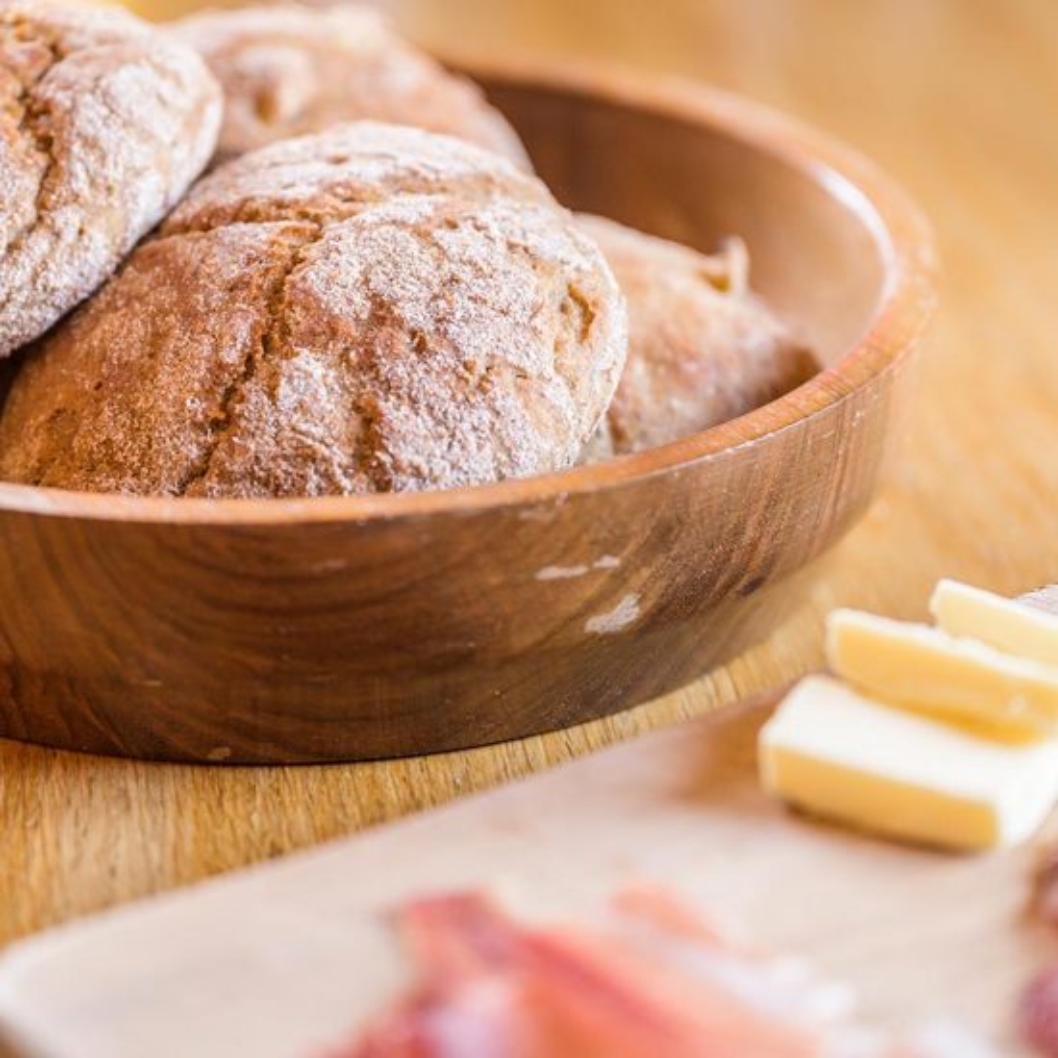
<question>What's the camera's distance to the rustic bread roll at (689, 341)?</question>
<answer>About 51.2 centimeters.</answer>
